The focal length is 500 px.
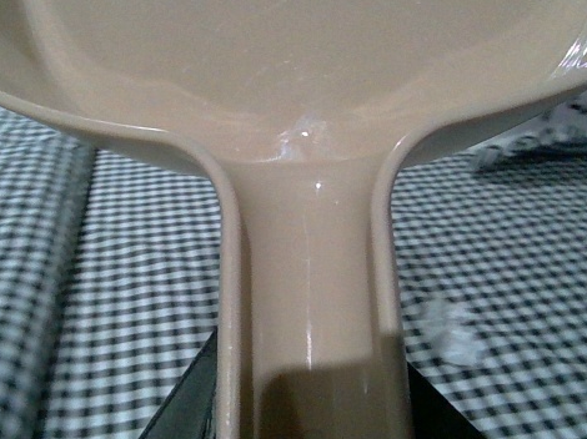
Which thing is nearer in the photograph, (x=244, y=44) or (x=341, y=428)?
(x=341, y=428)

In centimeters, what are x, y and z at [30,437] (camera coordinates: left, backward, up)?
(20.5, -36.6, -17.1)

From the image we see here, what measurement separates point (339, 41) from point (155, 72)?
0.060 m

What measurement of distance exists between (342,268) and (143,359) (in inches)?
16.58

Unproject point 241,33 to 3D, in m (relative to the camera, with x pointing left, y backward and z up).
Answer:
(0.017, -0.163, 0.061)

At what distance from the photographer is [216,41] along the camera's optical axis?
16.3 cm

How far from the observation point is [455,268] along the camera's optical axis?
0.614 metres

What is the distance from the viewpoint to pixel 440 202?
747mm

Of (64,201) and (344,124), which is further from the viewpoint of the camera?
(64,201)

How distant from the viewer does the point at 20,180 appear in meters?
0.573

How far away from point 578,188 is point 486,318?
38.7 centimetres

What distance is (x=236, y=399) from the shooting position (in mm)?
70

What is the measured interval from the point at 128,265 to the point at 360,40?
0.477 metres

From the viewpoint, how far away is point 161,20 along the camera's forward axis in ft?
0.542

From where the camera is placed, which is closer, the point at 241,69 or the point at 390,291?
the point at 390,291

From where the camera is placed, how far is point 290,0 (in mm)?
165

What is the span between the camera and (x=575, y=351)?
0.512m

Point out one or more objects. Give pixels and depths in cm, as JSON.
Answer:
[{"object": "beige-pink dustpan", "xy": [262, 43], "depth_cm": 16.2}]
